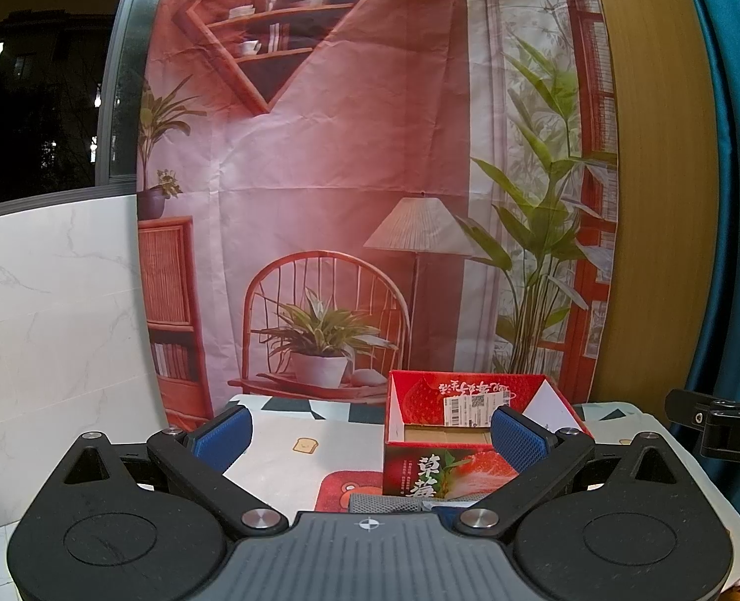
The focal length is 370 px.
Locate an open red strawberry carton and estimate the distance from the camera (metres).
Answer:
[429, 470], 0.445 metres

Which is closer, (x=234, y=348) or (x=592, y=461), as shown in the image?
(x=592, y=461)

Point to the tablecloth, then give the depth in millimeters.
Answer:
[288,448], 611 millimeters

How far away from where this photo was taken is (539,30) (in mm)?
648

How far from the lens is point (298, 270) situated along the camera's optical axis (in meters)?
0.830

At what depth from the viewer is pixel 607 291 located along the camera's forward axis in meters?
0.770

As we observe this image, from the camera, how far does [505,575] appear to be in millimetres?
42

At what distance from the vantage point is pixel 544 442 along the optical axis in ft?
0.309

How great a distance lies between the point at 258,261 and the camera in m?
0.834

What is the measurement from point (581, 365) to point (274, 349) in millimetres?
768

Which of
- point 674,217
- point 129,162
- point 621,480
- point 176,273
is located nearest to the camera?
point 621,480

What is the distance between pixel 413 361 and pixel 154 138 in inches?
34.50

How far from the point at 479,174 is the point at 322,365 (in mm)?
569

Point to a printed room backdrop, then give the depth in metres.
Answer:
(327, 186), 0.782 metres

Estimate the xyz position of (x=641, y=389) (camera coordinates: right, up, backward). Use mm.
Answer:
(702, -220, -751)

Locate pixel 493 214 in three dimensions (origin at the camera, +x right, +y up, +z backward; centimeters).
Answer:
(26.8, 18.9, -76.6)

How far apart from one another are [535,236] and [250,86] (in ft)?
2.440

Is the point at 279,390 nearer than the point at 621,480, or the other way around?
the point at 621,480

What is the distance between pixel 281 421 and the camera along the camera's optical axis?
69.7cm

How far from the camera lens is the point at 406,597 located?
0.130ft

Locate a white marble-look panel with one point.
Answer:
(55, 309)
